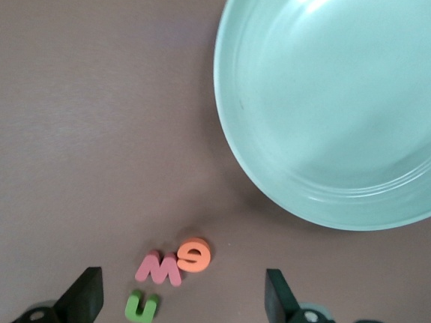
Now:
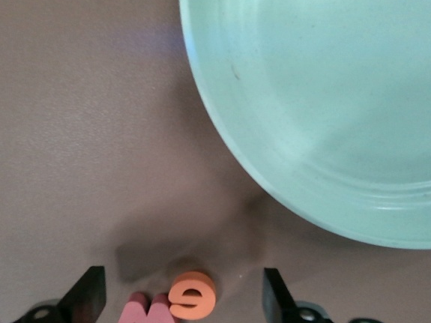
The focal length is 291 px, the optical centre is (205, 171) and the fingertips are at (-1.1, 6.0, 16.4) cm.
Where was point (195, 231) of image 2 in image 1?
[201, 209]
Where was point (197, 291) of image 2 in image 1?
[198, 251]
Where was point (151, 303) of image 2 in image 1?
[164, 257]
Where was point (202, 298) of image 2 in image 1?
[201, 256]
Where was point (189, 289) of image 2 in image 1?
[193, 249]
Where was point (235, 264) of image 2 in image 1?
[227, 235]
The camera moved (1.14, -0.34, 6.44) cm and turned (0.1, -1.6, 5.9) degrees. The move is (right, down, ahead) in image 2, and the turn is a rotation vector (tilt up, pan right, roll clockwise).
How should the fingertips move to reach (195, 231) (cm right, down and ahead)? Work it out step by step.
Same point in image 1: (201, 209)
Lens distortion: small
With the camera's turn undone = (201, 209) rotated by (-0.1, 1.6, -5.9) degrees = (213, 209)
Shift in y = 209 − 231 = -22 px
Pixels from centre = 209 − 171 = 38 px
Depth = (focal length × move down − pixels from centre × move ahead) ÷ shift = (291 × (-0.34) − 38 × 6.44) ÷ (-22) = (-98.94 − 244.72) ÷ (-22) = -343.66 ÷ (-22) = 15.6 cm
Right of the camera = (x − centre x) × depth ÷ focal length = (195 − 205) × 15.6 ÷ 291 = -0.5 cm
Down from the camera = (y − centre y) × depth ÷ focal length = (231 − 171) × 15.6 ÷ 291 = 3.2 cm
Offset = (right, down, depth) − fingertips = (-0.5, 3.2, 15.6) − (-1.1, 6.0, 16.4) = (0.6, -2.8, -0.8) cm
Would closing now pinch that exact spot? no
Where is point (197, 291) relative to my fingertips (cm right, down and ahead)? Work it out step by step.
Same point in image 1: (198, 251)
Lens distortion: small
With the camera's turn undone = (198, 251) rotated by (-0.1, 1.6, -5.9) degrees = (214, 251)
Shift in y = 251 − 291 = -40 px
Pixels from centre = 251 − 171 = 80 px
Depth = (focal length × move down − pixels from centre × move ahead) ÷ shift = (291 × (-0.34) − 80 × 6.44) ÷ (-40) = (-98.94 − 515.2) ÷ (-40) = -614.14 ÷ (-40) = 15.4 cm
Right of the camera = (x − centre x) × depth ÷ focal length = (197 − 205) × 15.4 ÷ 291 = -0.4 cm
Down from the camera = (y − centre y) × depth ÷ focal length = (291 − 171) × 15.4 ÷ 291 = 6.4 cm
Offset = (right, down, depth) − fingertips = (-0.4, 6.4, 15.4) − (-1.1, 6.0, 16.4) = (0.7, 0.4, -1.0) cm
Would closing now pinch that exact spot? yes
